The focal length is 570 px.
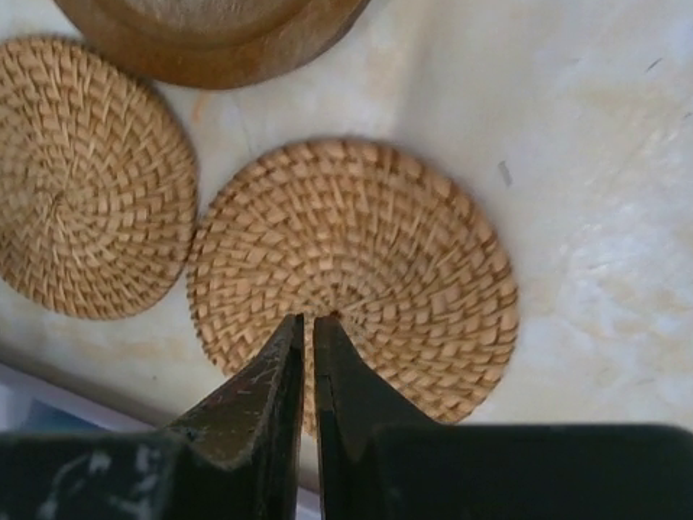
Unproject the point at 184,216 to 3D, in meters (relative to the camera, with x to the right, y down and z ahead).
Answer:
(-0.052, -0.014, 0.181)

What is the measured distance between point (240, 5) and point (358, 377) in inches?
4.14

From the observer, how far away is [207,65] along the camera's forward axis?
0.155m

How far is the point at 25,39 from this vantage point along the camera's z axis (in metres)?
0.168

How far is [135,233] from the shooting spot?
0.611 feet

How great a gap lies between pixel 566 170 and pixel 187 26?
0.111 meters

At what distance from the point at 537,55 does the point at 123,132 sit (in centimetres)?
12.2

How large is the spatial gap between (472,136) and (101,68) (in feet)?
0.365

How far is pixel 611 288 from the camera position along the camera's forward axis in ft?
0.539

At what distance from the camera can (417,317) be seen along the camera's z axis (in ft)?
0.580

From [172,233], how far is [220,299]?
27mm

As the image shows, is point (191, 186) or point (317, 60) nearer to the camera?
point (317, 60)

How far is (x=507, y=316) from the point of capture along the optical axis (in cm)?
17.1

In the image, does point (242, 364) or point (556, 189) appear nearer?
point (556, 189)

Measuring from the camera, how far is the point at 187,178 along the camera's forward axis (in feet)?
0.576

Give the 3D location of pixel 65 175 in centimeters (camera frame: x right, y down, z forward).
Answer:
(-9.3, -2.8, 18.3)

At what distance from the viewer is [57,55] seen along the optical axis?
0.166m

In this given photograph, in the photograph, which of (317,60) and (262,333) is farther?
(262,333)

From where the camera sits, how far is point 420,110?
15.5 centimetres

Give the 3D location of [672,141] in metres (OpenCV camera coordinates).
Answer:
(0.083, -0.030, 0.145)

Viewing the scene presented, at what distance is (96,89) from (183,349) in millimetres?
96
